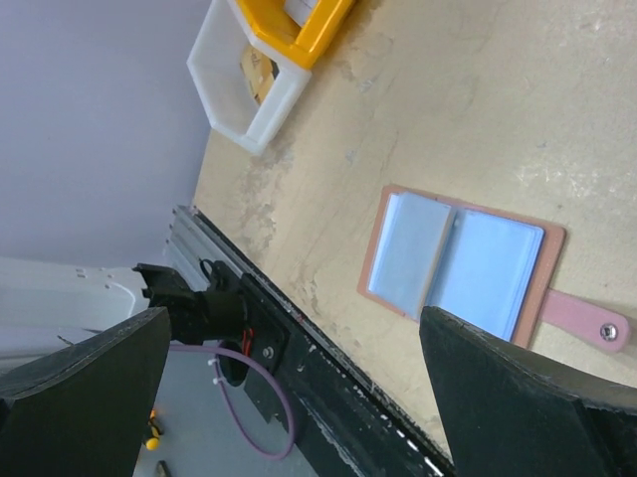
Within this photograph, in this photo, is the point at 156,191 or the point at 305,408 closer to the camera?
the point at 305,408

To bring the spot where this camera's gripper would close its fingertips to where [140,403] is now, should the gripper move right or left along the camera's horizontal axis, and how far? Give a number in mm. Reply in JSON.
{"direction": "left", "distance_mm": 40}

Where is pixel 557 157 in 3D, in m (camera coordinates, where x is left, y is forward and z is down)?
(-0.157, 0.291, -0.053)

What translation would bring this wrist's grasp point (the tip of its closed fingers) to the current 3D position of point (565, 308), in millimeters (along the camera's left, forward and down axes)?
(-166, 132, 16)

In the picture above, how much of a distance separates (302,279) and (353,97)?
0.668 ft

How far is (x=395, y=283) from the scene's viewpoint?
37.6 centimetres

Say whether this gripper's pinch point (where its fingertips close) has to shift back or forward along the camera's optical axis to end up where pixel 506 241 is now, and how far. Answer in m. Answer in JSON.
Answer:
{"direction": "forward", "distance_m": 0.161}

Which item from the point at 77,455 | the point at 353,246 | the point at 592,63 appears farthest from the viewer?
the point at 353,246

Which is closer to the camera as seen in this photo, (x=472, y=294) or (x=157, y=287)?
(x=472, y=294)

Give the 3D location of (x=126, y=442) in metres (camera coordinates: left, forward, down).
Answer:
(0.050, 0.108, 0.053)

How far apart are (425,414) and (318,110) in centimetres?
32.9

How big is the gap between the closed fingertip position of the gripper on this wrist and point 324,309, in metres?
0.315

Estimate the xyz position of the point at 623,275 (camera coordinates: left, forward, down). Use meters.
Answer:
(-0.178, 0.259, 0.022)

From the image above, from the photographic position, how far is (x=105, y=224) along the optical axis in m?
0.706

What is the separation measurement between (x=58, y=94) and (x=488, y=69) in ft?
1.852

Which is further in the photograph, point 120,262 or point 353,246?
point 120,262

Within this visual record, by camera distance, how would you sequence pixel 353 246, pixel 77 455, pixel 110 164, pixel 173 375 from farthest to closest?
pixel 173 375
pixel 110 164
pixel 353 246
pixel 77 455

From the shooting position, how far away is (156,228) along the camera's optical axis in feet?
2.514

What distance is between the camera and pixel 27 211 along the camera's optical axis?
628 millimetres

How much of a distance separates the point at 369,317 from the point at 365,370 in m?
0.050

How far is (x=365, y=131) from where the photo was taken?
1.407 feet

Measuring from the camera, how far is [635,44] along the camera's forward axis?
0.864 feet

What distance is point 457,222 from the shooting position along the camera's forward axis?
34.0 cm

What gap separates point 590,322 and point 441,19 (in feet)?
0.867

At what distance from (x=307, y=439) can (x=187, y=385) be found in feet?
0.974

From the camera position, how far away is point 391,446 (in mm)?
375

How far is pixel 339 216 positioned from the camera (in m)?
0.449
